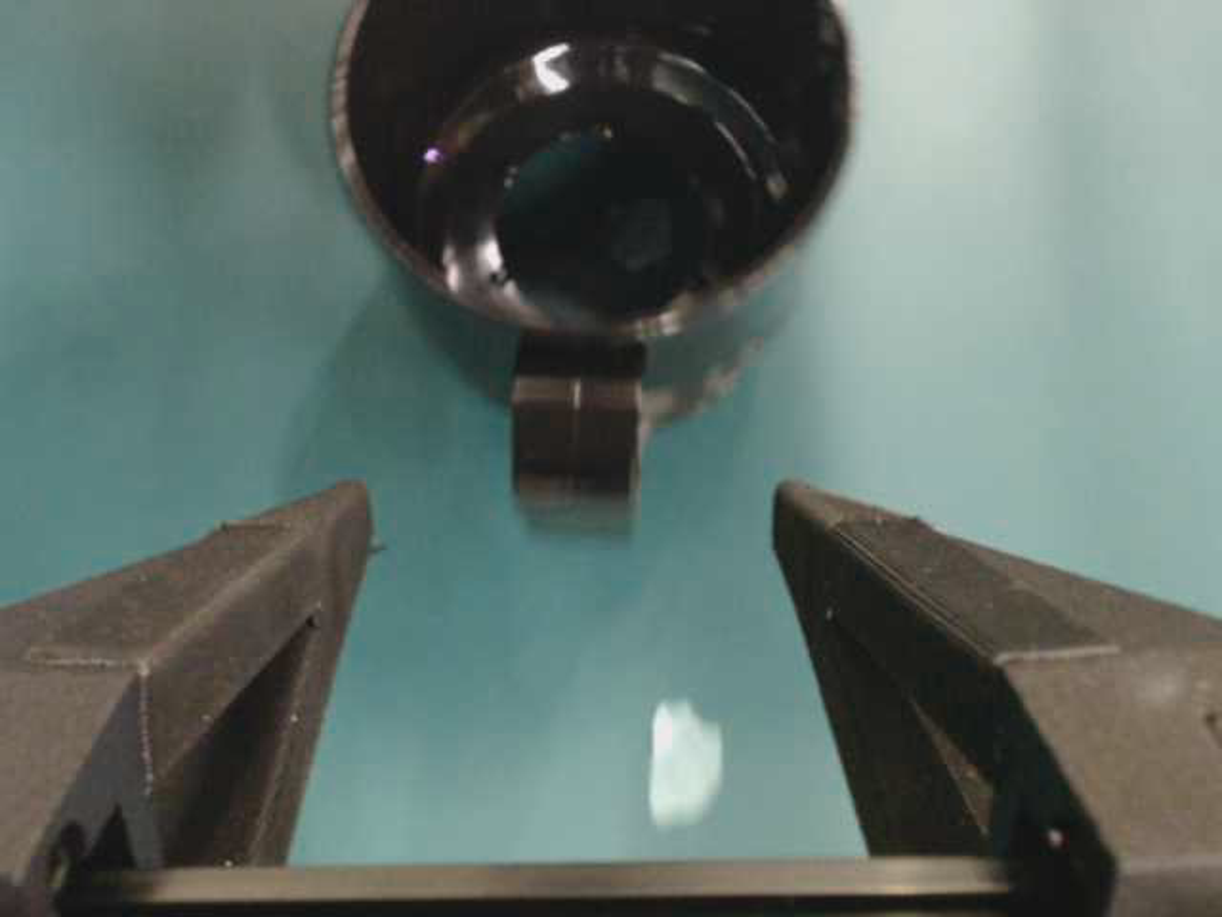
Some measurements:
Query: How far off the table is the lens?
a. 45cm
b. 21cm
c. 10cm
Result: b. 21cm
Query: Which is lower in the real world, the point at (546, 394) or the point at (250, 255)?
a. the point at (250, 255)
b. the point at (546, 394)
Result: a. the point at (250, 255)
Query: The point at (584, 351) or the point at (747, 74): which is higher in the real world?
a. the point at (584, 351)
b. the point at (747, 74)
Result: a. the point at (584, 351)
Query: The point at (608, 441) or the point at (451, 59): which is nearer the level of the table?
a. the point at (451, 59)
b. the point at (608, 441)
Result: a. the point at (451, 59)
